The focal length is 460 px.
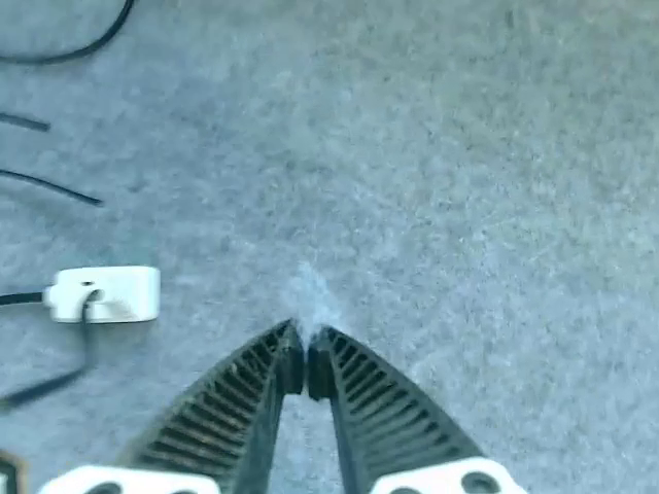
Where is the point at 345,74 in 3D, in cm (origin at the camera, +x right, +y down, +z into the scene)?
(0.3, -10.5, 28.2)

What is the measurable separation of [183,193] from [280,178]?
5.7cm

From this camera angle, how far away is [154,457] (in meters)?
0.080

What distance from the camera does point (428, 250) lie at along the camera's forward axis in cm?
27.4

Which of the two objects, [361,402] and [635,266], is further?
[635,266]

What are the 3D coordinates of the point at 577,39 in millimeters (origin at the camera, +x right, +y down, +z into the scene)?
(148, -131, 292)

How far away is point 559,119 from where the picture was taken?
0.286 metres

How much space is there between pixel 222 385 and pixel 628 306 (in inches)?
10.10

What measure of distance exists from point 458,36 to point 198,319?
231mm

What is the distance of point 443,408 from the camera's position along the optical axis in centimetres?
26.4

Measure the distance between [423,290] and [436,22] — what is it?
0.165 metres

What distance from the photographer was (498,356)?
0.873 ft

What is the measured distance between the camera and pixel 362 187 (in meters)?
0.275

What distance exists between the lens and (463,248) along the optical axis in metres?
0.275

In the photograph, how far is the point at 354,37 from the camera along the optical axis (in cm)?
28.4

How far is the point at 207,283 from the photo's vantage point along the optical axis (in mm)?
266

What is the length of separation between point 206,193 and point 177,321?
75 millimetres

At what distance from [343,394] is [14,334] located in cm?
24.7

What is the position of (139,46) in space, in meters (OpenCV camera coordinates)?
(-0.121, -0.121, 0.281)

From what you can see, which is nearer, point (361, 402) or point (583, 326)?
point (361, 402)
